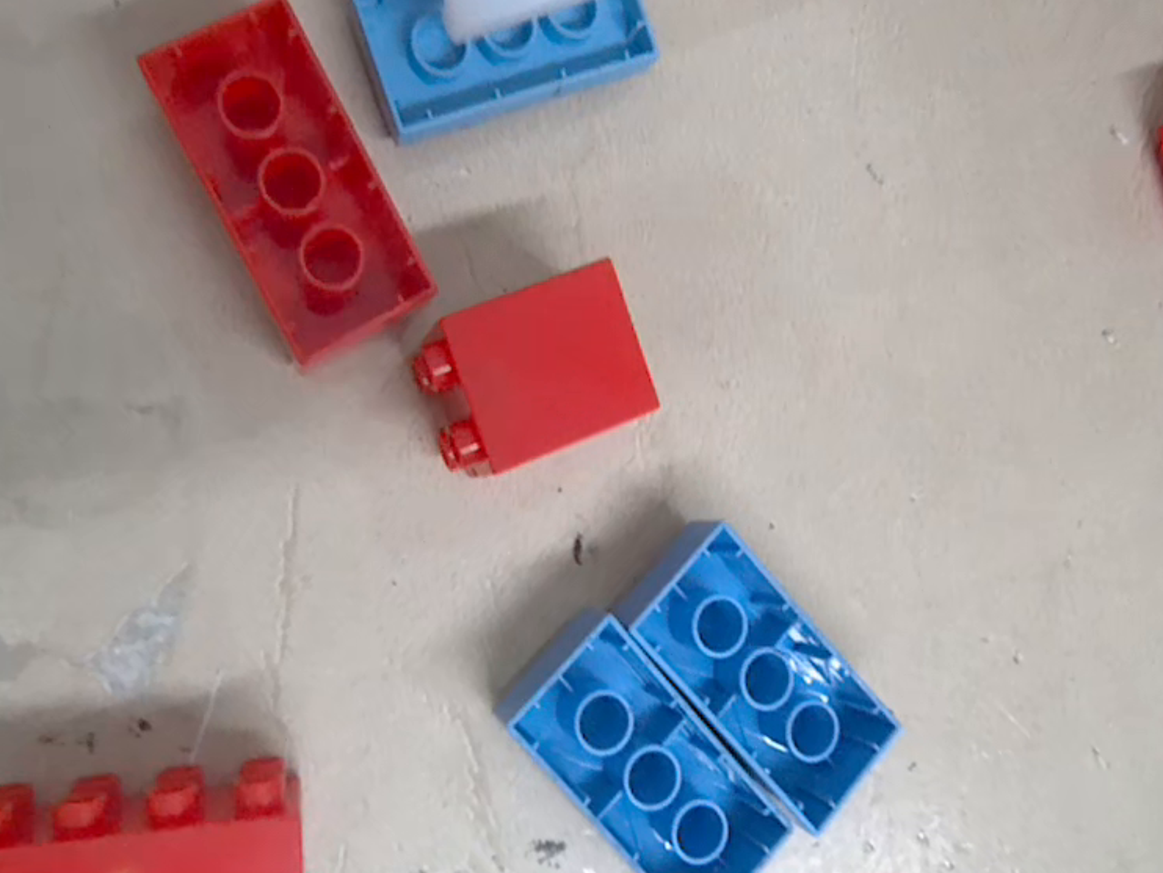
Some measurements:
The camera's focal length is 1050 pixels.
The real width of the red lego @ <243, 93> is roughly 3.2 cm.
The image puts the red lego @ <243, 93> at a depth of 21.5 cm.
Along the camera's viewing axis, the blue brick @ <713, 621> is 24.1 cm out.
The camera is separated from the blue lego @ <442, 80> by 23.2 cm.
